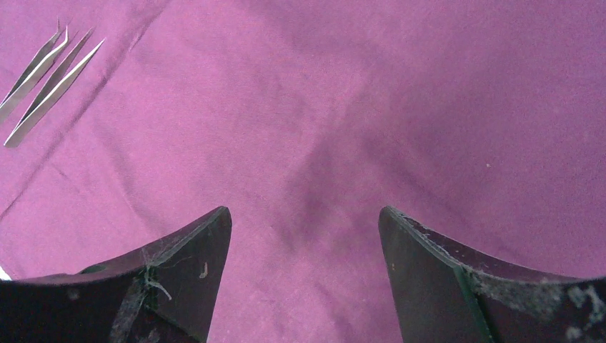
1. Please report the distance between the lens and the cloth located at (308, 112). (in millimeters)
approx. 227 mm
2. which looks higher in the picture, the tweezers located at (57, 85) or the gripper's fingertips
the tweezers located at (57, 85)
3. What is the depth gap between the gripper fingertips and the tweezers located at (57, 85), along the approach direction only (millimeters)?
approx. 152 mm
